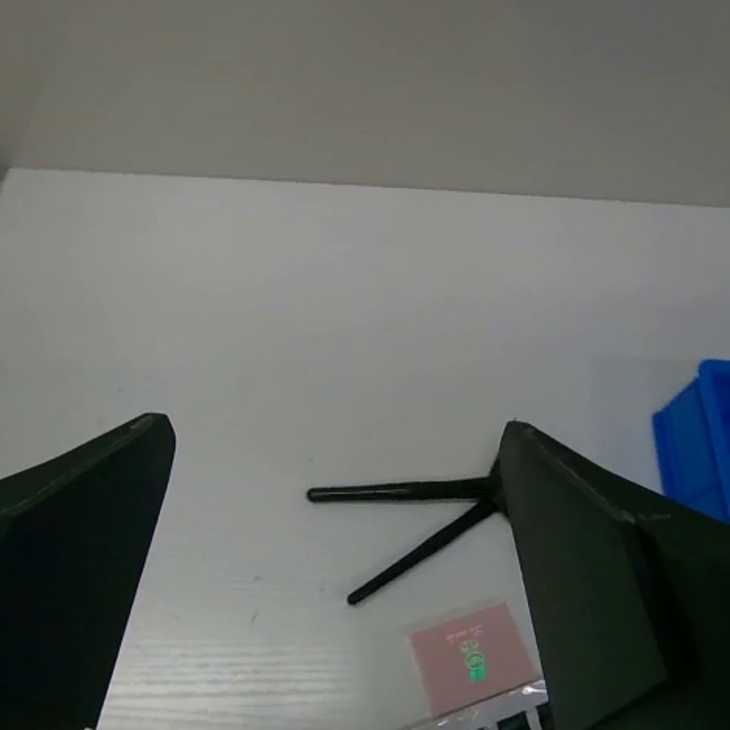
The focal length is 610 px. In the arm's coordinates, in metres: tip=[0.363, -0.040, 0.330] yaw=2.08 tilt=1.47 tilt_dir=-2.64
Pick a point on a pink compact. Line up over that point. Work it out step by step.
Pink compact: at (471, 656)
Spot straight below the gripper: (310, 641)
Offset right in the picture ≈ 0.109 m
Offset up in the picture ≈ -0.007 m
Picture right, in the arm's axes = (cos(yaw), sin(yaw)) = (cos(2.08), sin(2.08)) = (-0.487, 0.873)
Picture up, in the arm's axes = (-sin(yaw), cos(yaw)) = (-0.873, -0.487)
Move = offset right × picture right + offset up × picture up = 0.109 × (-0.487, 0.873) + (-0.007) × (-0.873, -0.487) = (-0.047, 0.099) m
Goal = tip + move = (0.363, -0.040) + (-0.047, 0.099) = (0.316, 0.059) m
Length of the move = √((-0.047)² + 0.099²) = 0.110 m
Already lined up (within 0.02 m)? 0.110 ≥ 0.02, so no
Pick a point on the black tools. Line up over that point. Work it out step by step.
Black tools: at (404, 490)
Spot straight below the gripper: (310, 641)
Offset right in the picture ≈ 0.066 m
Offset up in the picture ≈ 0.106 m
Picture right, in the arm's axes = (cos(yaw), sin(yaw)) = (cos(2.08), sin(2.08)) = (-0.487, 0.873)
Picture up, in the arm's axes = (-sin(yaw), cos(yaw)) = (-0.873, -0.487)
Move = offset right × picture right + offset up × picture up = 0.066 × (-0.487, 0.873) + 0.106 × (-0.873, -0.487) = (-0.125, 0.006) m
Goal = tip + move = (0.363, -0.040) + (-0.125, 0.006) = (0.238, -0.034) m
Length of the move = √((-0.125)² + 0.006²) = 0.125 m
Already lined up (within 0.02 m)? 0.125 ≥ 0.02, so no
